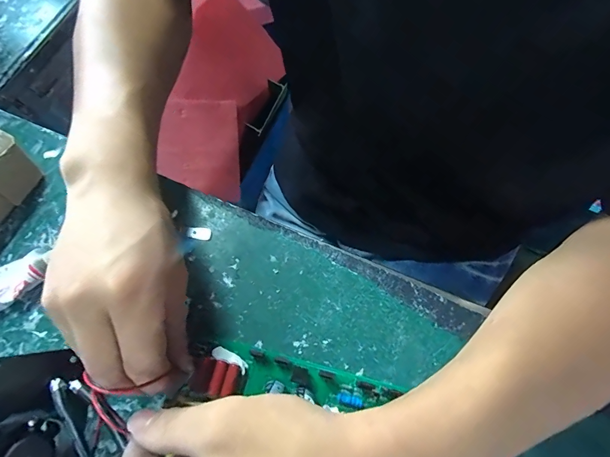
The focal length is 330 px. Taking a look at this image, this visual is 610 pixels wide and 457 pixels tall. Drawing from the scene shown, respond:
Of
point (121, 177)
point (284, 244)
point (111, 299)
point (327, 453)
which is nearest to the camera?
point (327, 453)

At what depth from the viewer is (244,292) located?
252mm

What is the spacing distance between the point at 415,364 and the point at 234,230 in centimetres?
16.9

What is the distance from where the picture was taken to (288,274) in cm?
25.7

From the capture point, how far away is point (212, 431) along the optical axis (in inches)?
5.71

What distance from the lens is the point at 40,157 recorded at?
296mm

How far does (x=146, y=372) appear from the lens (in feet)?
0.57

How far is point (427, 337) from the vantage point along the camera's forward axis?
0.792 feet

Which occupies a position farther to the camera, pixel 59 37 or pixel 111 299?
pixel 59 37

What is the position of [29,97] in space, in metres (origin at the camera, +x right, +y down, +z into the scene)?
(-0.287, -0.137, 0.348)

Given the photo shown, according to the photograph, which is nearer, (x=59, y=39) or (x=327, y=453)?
(x=327, y=453)

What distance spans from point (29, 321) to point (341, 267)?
23.3 cm

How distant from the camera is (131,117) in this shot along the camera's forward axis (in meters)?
0.22

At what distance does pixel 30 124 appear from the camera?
0.31 metres

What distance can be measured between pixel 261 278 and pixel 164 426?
0.388 feet

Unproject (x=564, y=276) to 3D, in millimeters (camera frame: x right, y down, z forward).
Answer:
(157, 29, 202)

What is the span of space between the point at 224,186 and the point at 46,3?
1.842 feet

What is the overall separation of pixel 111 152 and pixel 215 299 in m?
0.12

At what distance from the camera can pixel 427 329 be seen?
0.798 feet

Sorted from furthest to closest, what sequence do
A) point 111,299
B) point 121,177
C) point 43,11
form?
point 43,11 → point 121,177 → point 111,299

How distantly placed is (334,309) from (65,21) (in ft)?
1.33

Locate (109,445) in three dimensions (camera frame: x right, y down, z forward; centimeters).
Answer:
(-12.7, 14.1, 21.6)

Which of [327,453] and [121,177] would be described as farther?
[121,177]
